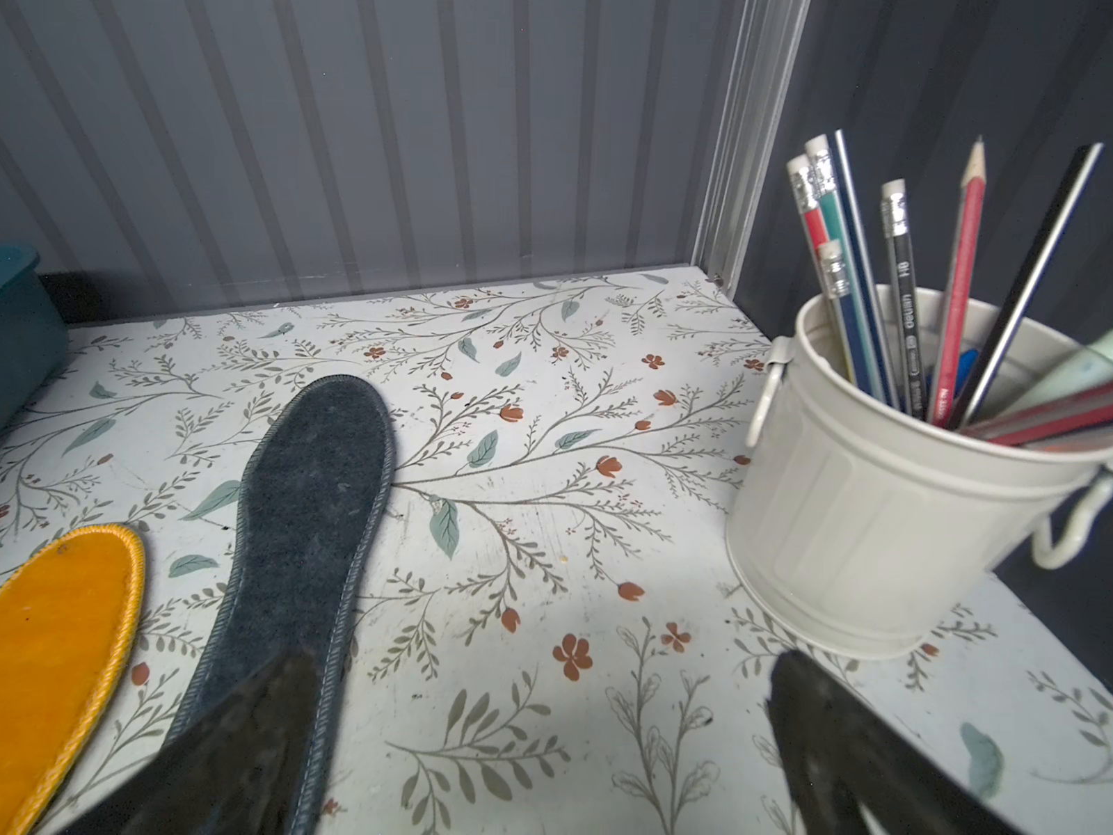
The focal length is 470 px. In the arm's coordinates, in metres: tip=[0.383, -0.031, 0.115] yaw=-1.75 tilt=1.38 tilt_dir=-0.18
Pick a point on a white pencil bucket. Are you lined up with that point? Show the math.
White pencil bucket: pixel (895, 491)
Going straight down, the gripper lands at: (544, 830)
Offset right in the picture ≈ 0.113 m
Offset up in the picture ≈ 0.062 m
Picture right, in the arm's axes = (cos(yaw), sin(yaw)) = (cos(-1.75), sin(-1.75)) = (-0.178, -0.984)
Picture up, in the arm's axes = (-sin(yaw), cos(yaw)) = (0.984, -0.178)
Move = offset right · picture right + offset up · picture up = 0.113 · (-0.178, -0.984) + 0.062 · (0.984, -0.178) = (0.041, -0.122) m
New position = tip + move = (0.383, -0.031) + (0.041, -0.122) = (0.424, -0.153) m
Distance to move = √(0.041² + (-0.122)²) = 0.129 m
Lined up (within 0.02 m)? 0.129 ≥ 0.02, so no
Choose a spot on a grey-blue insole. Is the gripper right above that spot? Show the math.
Grey-blue insole: pixel (311, 520)
Going straight down, the gripper lands at: (544, 830)
Offset right in the picture ≈ -0.121 m
Offset up in the picture ≈ 0.113 m
Picture right, in the arm's axes = (cos(yaw), sin(yaw)) = (cos(-1.75), sin(-1.75)) = (-0.178, -0.984)
Picture up, in the arm's axes = (-sin(yaw), cos(yaw)) = (0.984, -0.178)
Move = offset right · picture right + offset up · picture up = -0.121 · (-0.178, -0.984) + 0.113 · (0.984, -0.178) = (0.133, 0.099) m
New position = tip + move = (0.383, -0.031) + (0.133, 0.099) = (0.516, 0.068) m
Distance to move = √(0.133² + 0.099²) = 0.166 m
Lined up (within 0.02 m)? 0.166 ≥ 0.02, so no
